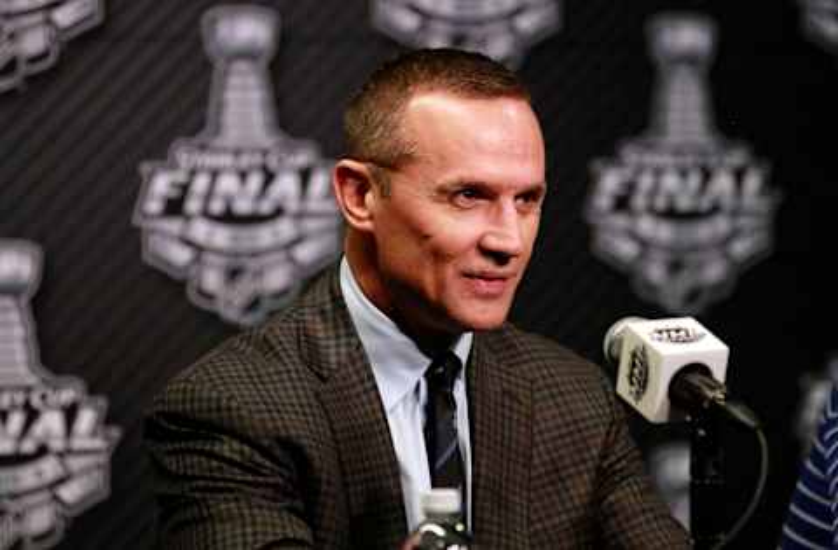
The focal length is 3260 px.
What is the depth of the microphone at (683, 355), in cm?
273.5
